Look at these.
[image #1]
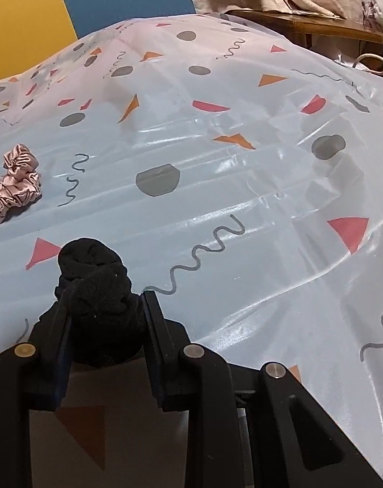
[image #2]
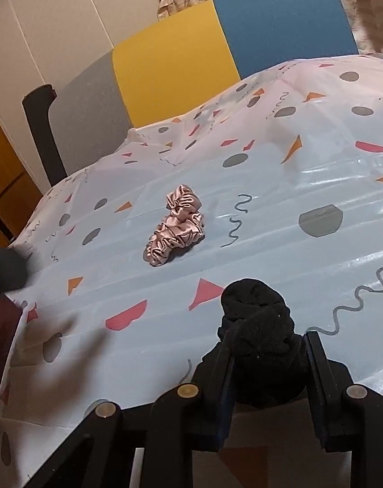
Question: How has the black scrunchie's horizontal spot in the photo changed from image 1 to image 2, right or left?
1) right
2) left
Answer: 1

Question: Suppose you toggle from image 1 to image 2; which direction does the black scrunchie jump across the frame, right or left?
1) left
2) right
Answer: 2

